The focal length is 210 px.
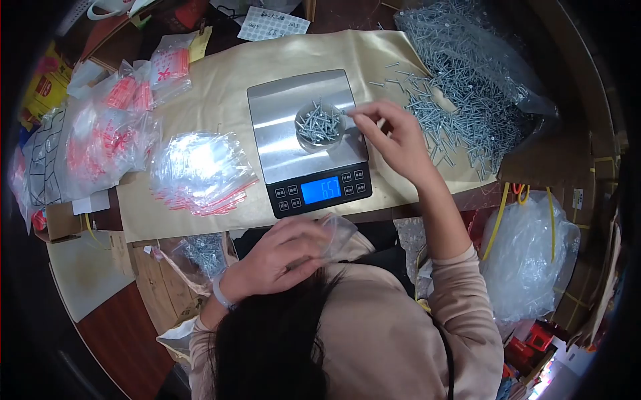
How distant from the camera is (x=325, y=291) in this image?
243mm

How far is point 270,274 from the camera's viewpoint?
205mm

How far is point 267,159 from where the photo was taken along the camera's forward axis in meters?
0.291

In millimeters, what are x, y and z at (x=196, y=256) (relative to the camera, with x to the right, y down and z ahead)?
(-358, 167, 494)

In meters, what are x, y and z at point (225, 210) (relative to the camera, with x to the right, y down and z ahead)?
(-0.163, 0.020, 0.323)

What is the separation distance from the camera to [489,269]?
0.414m

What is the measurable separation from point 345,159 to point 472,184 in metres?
0.308

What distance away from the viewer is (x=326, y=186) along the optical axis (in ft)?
1.063

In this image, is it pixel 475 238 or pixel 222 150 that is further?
pixel 475 238

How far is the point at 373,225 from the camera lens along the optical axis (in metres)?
0.409

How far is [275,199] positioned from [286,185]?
0.029 metres

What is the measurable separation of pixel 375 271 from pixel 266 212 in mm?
208

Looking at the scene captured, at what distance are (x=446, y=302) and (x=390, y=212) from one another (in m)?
0.188

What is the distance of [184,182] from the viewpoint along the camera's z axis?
302 mm

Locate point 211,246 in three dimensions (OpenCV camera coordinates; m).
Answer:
(-0.306, 0.133, 0.504)

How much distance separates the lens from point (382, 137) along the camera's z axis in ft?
0.725

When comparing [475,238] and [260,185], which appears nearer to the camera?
[260,185]

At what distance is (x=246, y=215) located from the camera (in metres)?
0.331

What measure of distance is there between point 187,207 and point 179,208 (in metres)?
0.023

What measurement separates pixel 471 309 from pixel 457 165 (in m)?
0.287
